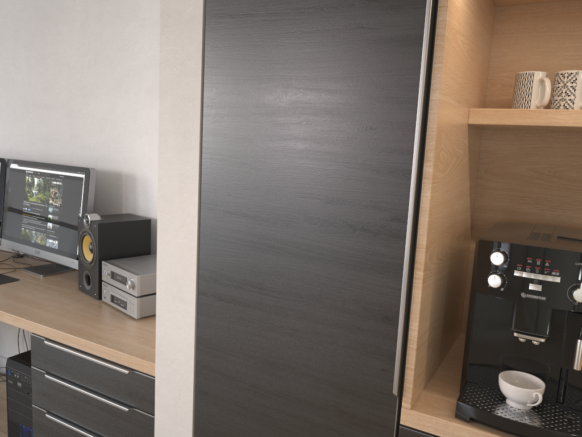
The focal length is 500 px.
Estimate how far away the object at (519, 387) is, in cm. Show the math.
Edges: (499, 387), (545, 387)
Actual span ~ 10.3 cm
Span in pixels = 545 - 499 = 46 px
Depth = focal length * actual span / span in pixels = 500 * 10.3 / 46 = 112.0 cm
